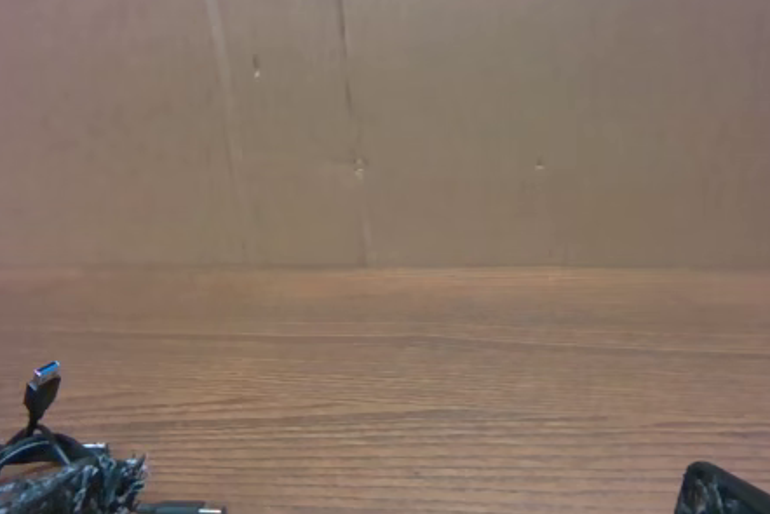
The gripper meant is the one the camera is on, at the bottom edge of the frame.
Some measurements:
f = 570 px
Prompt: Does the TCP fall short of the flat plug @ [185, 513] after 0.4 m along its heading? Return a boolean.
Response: False

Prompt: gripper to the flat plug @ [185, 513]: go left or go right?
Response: Left

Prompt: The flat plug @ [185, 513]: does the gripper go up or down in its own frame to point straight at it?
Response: Down

